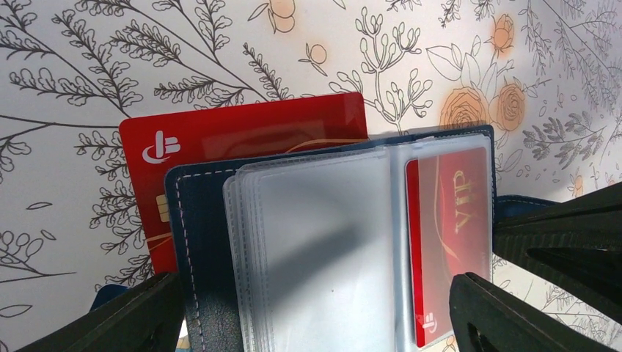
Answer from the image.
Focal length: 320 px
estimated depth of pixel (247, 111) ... 105 mm.
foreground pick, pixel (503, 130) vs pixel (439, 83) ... Pixel (439, 83).
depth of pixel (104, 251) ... 89 mm.
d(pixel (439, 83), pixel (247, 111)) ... 94 mm.
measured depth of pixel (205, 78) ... 97 mm.
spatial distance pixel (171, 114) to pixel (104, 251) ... 43 mm.
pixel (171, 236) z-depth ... 97 mm.
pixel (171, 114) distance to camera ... 94 mm.
